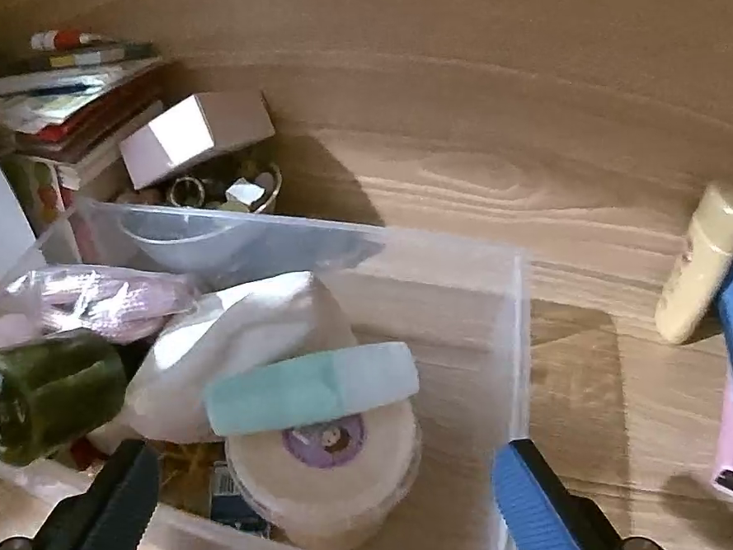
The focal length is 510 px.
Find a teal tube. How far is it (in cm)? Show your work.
Position in the image: (308, 392)
Edge pixels: (207, 416), (414, 364)
Size in the image = √((414 − 207)² + (416 − 364)²) = 213 px
Real size ≈ 7.1 cm
Distance = focal length × real size / size in the image = 510 × 7.1 / 213 = 17.0 cm
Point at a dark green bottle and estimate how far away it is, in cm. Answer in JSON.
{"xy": [44, 396], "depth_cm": 14.4}
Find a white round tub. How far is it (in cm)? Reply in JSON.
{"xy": [333, 486], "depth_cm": 15.7}
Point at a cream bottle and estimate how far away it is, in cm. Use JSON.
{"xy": [704, 264], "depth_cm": 21.7}
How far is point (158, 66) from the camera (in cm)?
29.9
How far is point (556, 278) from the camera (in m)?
0.308
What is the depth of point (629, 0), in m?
0.188
